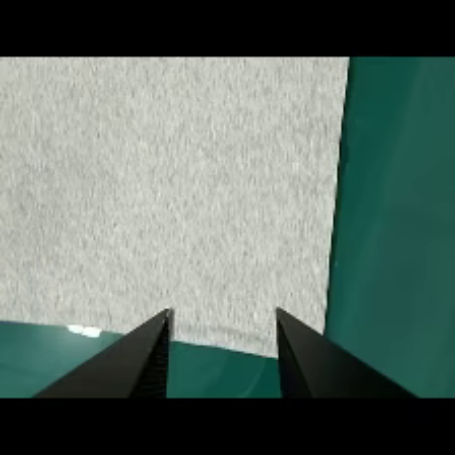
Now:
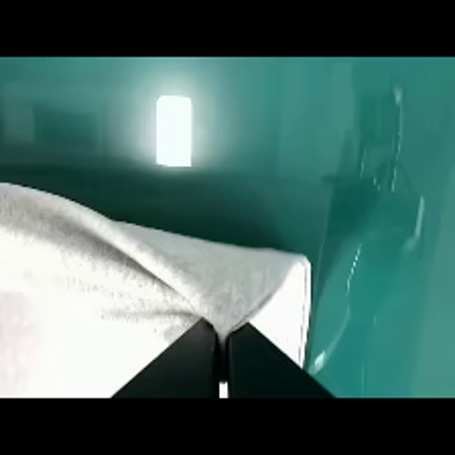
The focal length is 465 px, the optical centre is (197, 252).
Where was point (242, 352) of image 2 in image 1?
on the gripper
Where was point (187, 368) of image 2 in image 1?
on the gripper
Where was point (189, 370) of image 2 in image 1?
on the gripper
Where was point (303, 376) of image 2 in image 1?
on the gripper
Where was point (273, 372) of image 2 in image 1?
on the gripper
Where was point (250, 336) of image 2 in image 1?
on the gripper
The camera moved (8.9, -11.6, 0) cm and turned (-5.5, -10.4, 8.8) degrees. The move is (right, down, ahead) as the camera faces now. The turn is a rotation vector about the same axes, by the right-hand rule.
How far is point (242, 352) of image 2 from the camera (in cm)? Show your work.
In image 1: it moves with the camera, so can't triangulate
Depth by eye ≈ 12.9 cm
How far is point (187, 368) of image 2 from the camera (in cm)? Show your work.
In image 1: it moves with the camera, so can't triangulate
Depth by eye ≈ 11.7 cm
